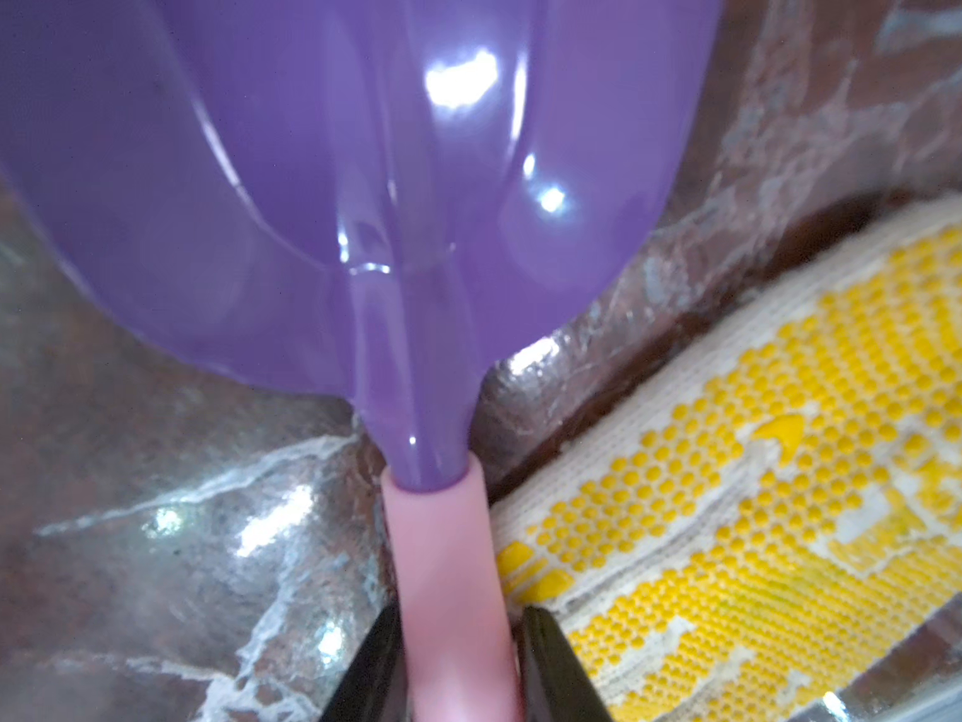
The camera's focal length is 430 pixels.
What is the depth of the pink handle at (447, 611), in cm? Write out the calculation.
Actual size ≈ 1.9 cm
Opposite edges: (402, 618), (504, 604)
Apparent size = √((504 − 402)² + (618 − 604)²) = 103 px
Distance from the camera = focal length × actual size ÷ apparent size = 430 × 1.9 ÷ 103 = 7.9 cm
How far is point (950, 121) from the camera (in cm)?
7.0
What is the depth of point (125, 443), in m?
0.07
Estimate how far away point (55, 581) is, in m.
0.08
